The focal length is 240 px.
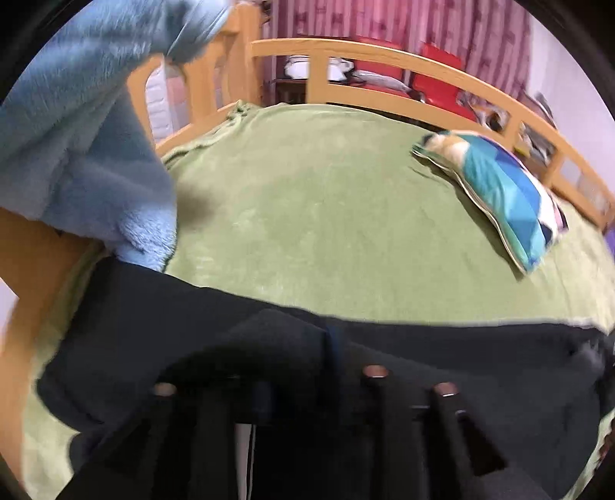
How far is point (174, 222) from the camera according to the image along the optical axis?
0.801 ft

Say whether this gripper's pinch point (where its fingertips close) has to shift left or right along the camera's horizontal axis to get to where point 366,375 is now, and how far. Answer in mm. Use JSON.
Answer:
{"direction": "right", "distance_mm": 23}

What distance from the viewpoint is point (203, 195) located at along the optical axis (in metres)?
0.33

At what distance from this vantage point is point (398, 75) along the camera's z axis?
3.899 feet

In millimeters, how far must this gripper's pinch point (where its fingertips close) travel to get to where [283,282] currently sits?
111

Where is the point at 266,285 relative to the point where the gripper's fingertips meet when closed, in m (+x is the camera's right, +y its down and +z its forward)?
(-0.036, -0.017, 0.103)

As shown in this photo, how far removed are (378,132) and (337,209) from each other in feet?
1.13

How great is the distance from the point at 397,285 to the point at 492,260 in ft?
0.60

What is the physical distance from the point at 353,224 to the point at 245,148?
30.0 cm

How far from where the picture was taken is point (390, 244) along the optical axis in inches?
10.84

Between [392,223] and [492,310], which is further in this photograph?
[392,223]

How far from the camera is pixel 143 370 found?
15.0cm

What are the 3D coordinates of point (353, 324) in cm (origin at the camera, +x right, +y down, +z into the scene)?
(4.4, 5.0, 20.1)

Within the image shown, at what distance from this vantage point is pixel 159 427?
1.89 inches

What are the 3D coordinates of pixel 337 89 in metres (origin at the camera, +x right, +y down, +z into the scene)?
(0.098, -0.522, 0.547)

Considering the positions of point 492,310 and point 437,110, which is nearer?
point 492,310

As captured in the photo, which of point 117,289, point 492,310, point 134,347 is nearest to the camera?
point 134,347

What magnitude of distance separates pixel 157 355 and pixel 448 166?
0.53 meters

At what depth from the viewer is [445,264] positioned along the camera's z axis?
0.852ft

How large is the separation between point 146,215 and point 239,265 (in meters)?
0.12

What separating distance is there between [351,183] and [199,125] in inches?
15.82

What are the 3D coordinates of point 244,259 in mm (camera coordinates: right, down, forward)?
(-65, -8, 253)

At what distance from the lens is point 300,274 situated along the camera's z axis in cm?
24.4

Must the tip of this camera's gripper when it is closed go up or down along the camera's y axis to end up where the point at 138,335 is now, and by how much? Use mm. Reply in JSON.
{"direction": "down", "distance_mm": 27}

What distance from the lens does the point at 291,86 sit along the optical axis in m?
1.14

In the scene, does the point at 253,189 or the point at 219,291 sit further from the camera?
the point at 253,189

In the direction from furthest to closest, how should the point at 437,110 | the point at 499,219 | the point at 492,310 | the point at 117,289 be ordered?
the point at 437,110 → the point at 499,219 → the point at 492,310 → the point at 117,289
